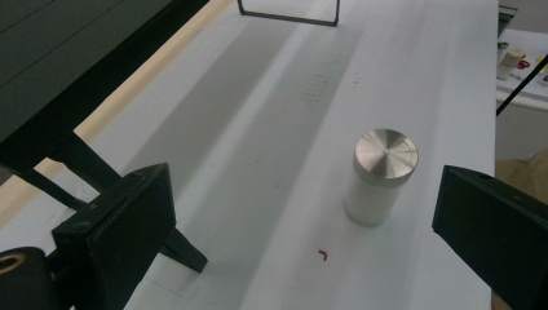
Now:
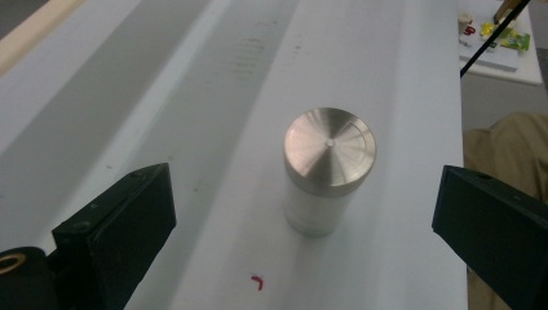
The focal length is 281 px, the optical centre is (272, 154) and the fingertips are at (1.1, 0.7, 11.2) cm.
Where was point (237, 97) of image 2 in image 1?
[306, 119]
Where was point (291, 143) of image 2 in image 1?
[361, 147]
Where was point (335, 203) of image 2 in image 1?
[387, 193]
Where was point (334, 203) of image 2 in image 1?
[386, 193]
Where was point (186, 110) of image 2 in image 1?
[267, 127]
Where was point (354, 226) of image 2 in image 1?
[400, 222]
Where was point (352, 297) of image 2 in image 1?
[395, 273]
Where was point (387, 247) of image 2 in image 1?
[424, 239]
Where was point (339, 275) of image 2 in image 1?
[386, 256]
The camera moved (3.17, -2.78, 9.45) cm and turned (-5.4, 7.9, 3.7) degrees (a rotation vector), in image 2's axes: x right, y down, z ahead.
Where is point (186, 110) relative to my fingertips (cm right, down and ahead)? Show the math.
Same point in image 1: (267, 127)
Lens distortion: small
With the camera's turn undone = (267, 127) rotated by (5.4, -7.9, -3.7) degrees = (225, 101)
Disparity in x = 225 − 186 = 39 px
Pixels from centre = 225 − 272 = -47 px
Depth = (focal length × move right − pixels from centre × move ahead) / disparity = (281 × 3.17 − (-47) × 9.45) / 39 = (890.77 − (-444.15)) / 39 = 1334.92 / 39 = 34.2 cm
Right of the camera = (x − centre x) × depth / focal length = (186 − 272) × 34.2 / 281 = -10.5 cm
Down from the camera = (y − centre y) × depth / focal length = (110 − 154) × 34.2 / 281 = -5.4 cm
From the fingertips = (right, down, depth) − fingertips = (-10.5, -5.4, 34.2) − (1.1, 0.7, 11.2) = (-11.6, -6.1, 23.0) cm
Is that point where the fingertips would close? no
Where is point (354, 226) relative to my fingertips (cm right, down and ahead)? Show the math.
Same point in image 1: (400, 222)
Lens distortion: small
With the camera's turn undone = (400, 222) rotated by (5.4, -7.9, -3.7) degrees = (357, 185)
Disparity in y = 185 − 226 = -41 px
Pixels from centre = 185 − 154 = 31 px
Depth = (focal length × move down − pixels from centre × move ahead) / disparity = (281 × (-2.78) − 31 × 9.45) / (-41) = (-781.18 − 292.95) / (-41) = -1074.13 / (-41) = 26.2 cm
Right of the camera = (x − centre x) × depth / focal length = (354 − 272) × 26.2 / 281 = 7.6 cm
Down from the camera = (y − centre y) × depth / focal length = (226 − 154) × 26.2 / 281 = 6.7 cm
From the fingertips = (right, down, depth) − fingertips = (7.6, 6.7, 26.2) − (1.1, 0.7, 11.2) = (6.5, 6.0, 15.0) cm
Is that point where the fingertips would close? no
